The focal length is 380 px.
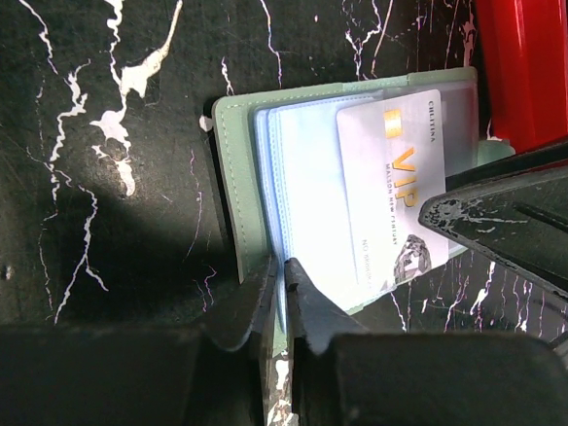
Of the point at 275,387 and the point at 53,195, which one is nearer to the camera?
the point at 53,195

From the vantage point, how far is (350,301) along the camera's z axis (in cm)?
16.9

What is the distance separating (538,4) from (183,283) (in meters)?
0.20

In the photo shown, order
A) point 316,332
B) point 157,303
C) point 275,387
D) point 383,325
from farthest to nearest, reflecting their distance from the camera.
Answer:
point 383,325, point 275,387, point 157,303, point 316,332

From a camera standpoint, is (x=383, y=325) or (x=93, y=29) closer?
(x=93, y=29)

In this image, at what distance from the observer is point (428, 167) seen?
179mm

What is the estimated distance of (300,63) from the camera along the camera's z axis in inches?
5.92

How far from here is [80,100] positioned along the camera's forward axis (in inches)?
4.35

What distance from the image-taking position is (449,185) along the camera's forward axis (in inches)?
7.25

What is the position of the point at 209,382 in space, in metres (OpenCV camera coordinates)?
(-0.009, 0.021, 0.046)

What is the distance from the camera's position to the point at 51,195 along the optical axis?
11.0 cm

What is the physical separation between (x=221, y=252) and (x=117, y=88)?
2.58 inches

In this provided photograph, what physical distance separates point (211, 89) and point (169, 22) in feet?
0.08

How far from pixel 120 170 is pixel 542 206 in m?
0.15

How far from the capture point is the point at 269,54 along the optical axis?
14.2 centimetres

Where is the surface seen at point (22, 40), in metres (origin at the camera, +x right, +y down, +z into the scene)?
(-0.070, -0.046, 0.101)

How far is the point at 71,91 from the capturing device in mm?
109

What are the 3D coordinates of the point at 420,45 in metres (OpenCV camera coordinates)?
(0.068, -0.083, 0.187)

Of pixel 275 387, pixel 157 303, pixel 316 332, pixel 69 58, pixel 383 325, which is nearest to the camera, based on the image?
pixel 316 332

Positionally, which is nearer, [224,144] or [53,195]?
[53,195]

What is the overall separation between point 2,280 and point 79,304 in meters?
0.02

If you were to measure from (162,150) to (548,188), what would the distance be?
0.454ft

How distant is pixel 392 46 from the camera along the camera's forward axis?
0.581 feet
